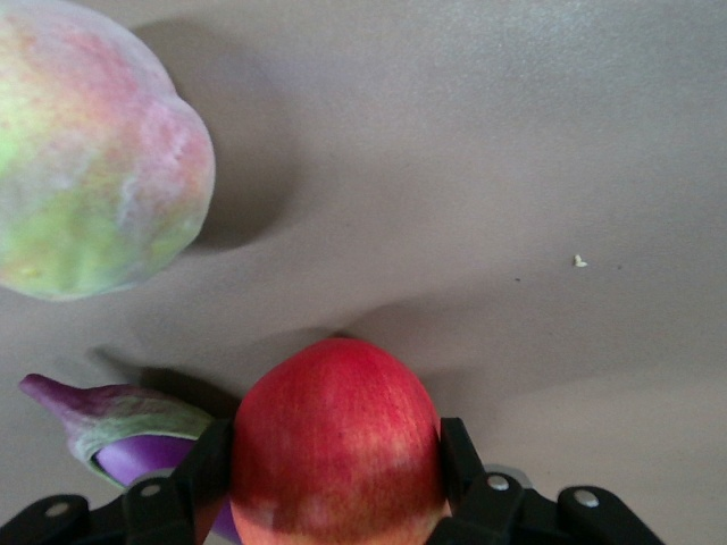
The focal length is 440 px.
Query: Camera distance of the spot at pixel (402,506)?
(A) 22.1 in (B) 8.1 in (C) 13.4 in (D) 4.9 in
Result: (D)
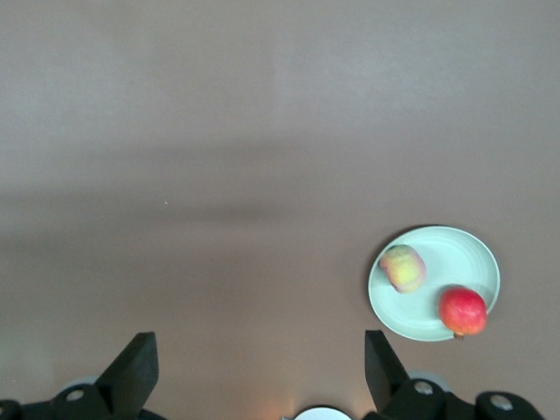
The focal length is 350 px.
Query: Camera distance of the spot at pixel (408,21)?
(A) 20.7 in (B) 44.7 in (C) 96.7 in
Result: (A)
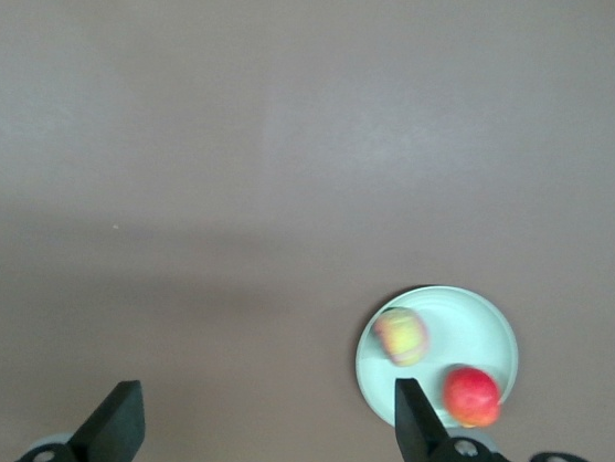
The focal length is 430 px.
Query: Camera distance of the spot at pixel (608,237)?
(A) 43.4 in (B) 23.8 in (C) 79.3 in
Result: (B)
